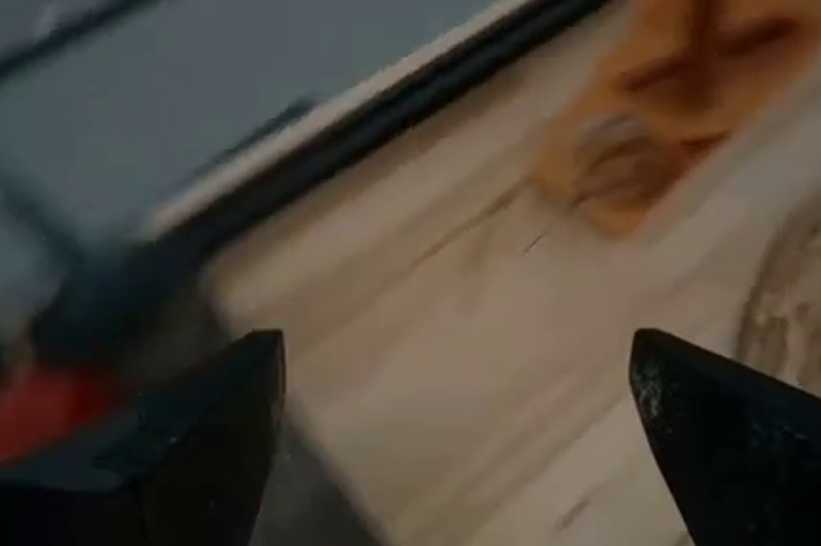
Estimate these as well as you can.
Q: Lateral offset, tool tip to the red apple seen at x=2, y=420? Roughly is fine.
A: 16 centimeters to the left
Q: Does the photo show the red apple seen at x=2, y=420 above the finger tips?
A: no
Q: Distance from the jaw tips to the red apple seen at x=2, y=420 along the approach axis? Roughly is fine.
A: 9 centimeters
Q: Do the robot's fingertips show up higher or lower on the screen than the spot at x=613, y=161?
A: lower
